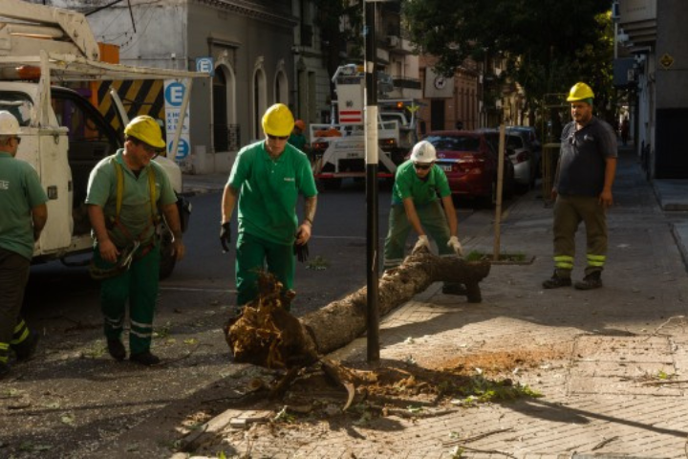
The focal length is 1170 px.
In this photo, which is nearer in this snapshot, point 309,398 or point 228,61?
point 309,398

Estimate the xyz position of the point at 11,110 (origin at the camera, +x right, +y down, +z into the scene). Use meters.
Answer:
(-2.74, -0.98, 9.62)

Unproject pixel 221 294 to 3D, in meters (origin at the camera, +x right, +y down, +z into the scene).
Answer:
(-1.18, 0.62, 11.26)

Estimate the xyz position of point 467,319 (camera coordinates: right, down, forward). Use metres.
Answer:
(1.00, 0.73, 9.45)

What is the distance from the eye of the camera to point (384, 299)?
9367 mm

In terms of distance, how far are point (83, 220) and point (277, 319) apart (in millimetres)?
4293

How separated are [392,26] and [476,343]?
56.1m

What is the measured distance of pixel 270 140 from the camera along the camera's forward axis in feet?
25.8

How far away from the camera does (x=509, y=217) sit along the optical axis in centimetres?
2017

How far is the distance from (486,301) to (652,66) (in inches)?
913

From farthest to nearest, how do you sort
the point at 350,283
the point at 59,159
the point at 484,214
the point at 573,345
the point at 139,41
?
the point at 139,41 > the point at 484,214 > the point at 350,283 > the point at 59,159 > the point at 573,345

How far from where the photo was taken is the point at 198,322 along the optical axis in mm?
9695

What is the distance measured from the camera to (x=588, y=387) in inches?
269

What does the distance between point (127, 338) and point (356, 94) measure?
67.6ft

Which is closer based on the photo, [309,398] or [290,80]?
[309,398]

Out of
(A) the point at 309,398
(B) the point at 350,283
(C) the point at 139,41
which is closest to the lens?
(A) the point at 309,398

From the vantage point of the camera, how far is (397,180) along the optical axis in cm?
1027

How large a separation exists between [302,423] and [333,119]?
24311mm

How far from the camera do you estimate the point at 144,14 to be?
35.6 metres

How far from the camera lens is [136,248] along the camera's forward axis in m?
7.86

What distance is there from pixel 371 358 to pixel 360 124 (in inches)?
773

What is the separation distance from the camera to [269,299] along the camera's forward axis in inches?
271
